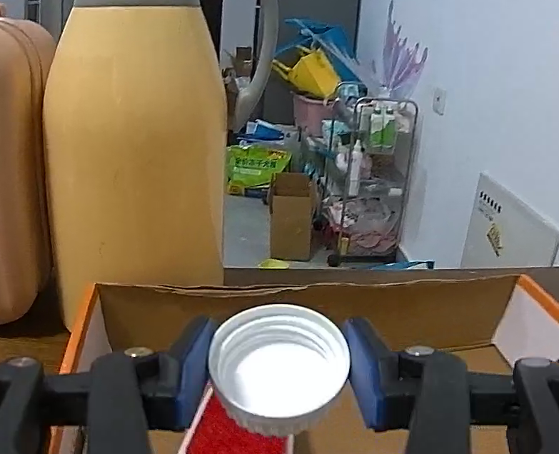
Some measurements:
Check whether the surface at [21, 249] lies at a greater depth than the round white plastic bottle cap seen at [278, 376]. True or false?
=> True
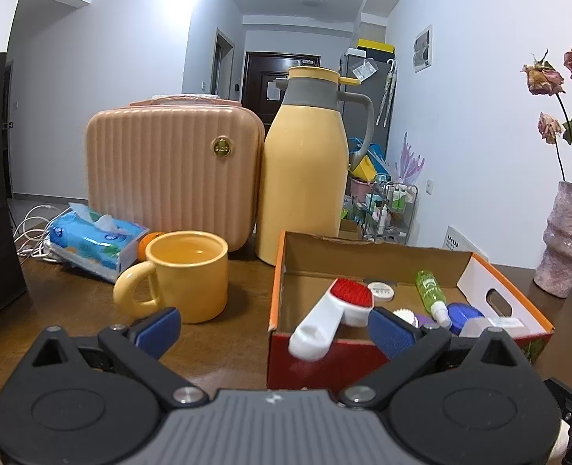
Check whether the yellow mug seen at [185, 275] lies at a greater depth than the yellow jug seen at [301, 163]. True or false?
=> False
